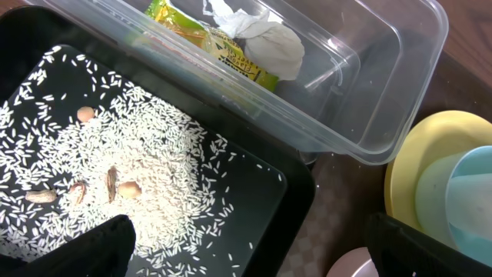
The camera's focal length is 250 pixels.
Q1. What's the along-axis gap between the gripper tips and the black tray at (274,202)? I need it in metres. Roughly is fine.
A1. Roughly 0.12 metres.

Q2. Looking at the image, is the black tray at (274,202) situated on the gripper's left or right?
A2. Should be right.

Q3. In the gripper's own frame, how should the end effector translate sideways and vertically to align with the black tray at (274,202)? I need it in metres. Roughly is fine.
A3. You'd move 0.03 metres right and 0.09 metres down.

